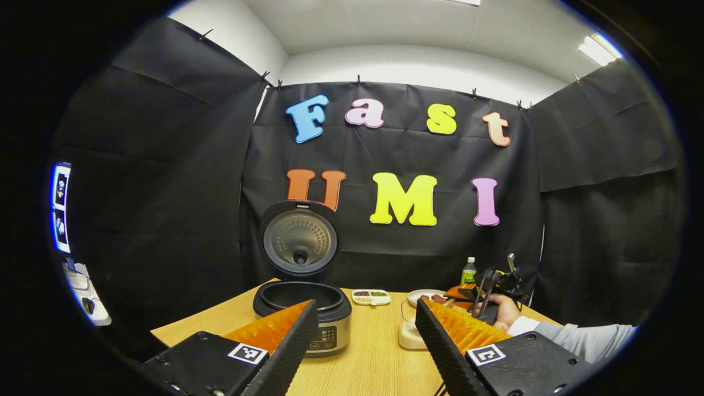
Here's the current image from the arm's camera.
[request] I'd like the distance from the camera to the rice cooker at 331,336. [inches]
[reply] 13.3 in
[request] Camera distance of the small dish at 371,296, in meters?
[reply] 0.788 m
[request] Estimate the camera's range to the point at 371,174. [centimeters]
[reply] 112.4 cm
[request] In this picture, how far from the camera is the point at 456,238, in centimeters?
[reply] 99.5 cm
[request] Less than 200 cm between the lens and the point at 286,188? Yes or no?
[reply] yes
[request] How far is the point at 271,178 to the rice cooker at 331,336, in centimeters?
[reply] 98.3 cm
